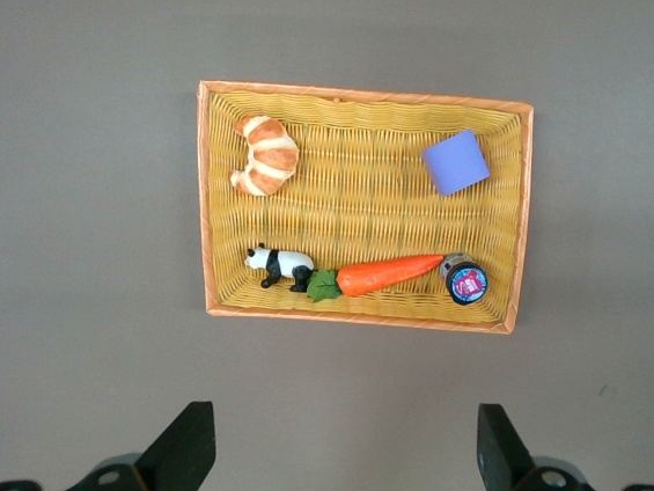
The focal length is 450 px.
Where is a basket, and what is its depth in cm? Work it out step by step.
Position in the image: (361, 200)
Edge pixels: (201, 196), (527, 217)
Size in pixels = √((527 − 201)² + (217 − 196)²) = 327 px
Physical size ≈ 39.8 cm
Depth = focal length × physical size ÷ size in pixels = 450 × 39.8 ÷ 327 = 54.8 cm
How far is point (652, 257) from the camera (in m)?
0.621
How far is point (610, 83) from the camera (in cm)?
57.9
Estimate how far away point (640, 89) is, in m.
0.581
